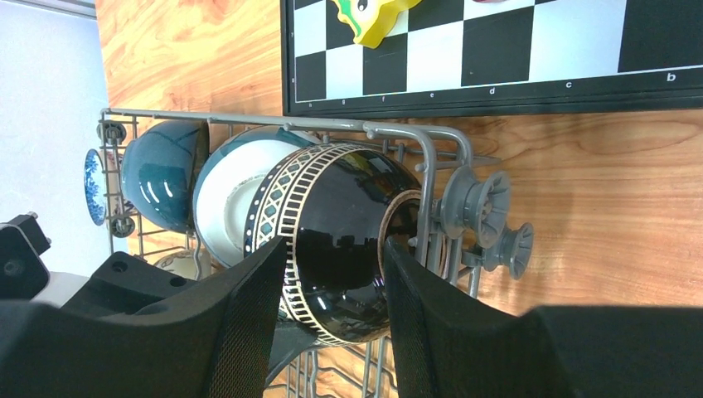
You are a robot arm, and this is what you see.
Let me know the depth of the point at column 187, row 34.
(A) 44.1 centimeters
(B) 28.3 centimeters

(A) 44.1 centimeters

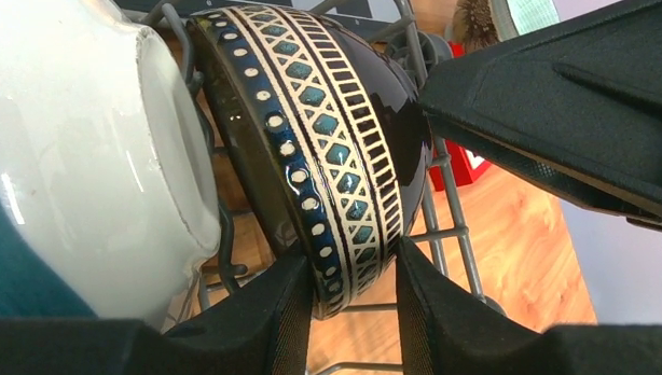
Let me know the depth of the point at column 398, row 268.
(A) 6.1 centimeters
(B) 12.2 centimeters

(B) 12.2 centimeters

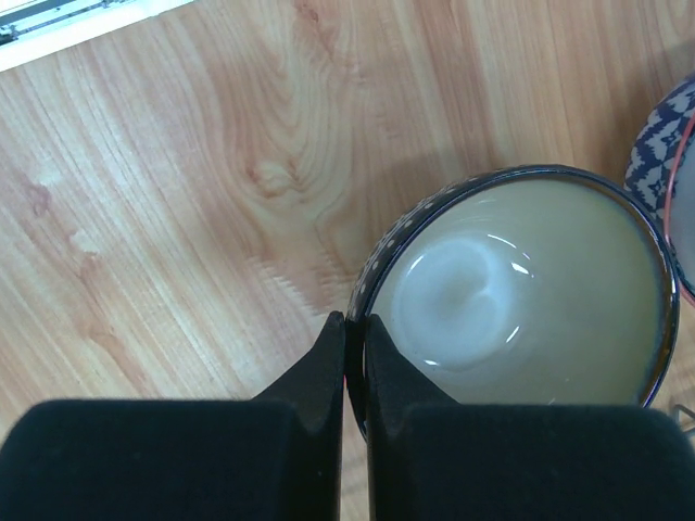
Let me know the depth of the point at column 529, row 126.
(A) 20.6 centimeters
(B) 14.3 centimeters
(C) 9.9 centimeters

(A) 20.6 centimeters

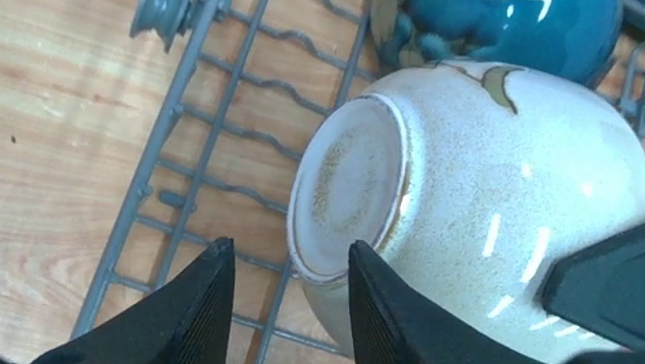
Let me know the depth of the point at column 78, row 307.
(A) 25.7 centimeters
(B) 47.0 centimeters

(A) 25.7 centimeters

